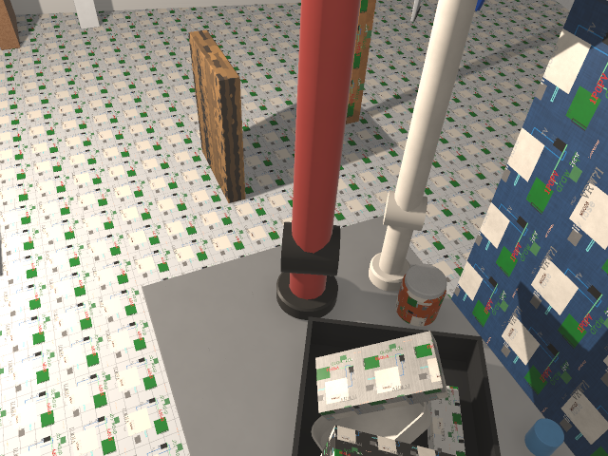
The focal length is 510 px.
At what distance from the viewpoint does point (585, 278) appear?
1.158 metres

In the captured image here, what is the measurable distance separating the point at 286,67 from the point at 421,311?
8.184ft

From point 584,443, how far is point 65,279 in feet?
5.767

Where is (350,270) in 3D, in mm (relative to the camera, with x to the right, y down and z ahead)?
(96, 88, 1074)

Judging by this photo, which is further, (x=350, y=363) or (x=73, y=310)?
(x=73, y=310)

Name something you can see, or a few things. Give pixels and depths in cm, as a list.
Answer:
- cylinder [544,437]: 79.3 cm
- jar [421,294]: 91.6 cm

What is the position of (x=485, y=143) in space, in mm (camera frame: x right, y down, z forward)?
(947, -438, 2671)

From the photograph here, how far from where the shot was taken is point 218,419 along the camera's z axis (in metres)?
0.836

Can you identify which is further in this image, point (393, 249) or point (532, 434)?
point (393, 249)

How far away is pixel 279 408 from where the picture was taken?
85.5 cm

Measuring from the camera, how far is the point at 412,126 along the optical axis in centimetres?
80.1

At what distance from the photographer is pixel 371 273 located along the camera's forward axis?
1.036 meters

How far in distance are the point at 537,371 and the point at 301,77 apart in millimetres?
1128

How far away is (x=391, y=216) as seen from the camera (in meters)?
0.908

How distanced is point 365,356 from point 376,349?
0.021m

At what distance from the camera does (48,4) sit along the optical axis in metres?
3.481

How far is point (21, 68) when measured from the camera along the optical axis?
9.797 feet

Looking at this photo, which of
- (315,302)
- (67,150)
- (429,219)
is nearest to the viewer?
(315,302)
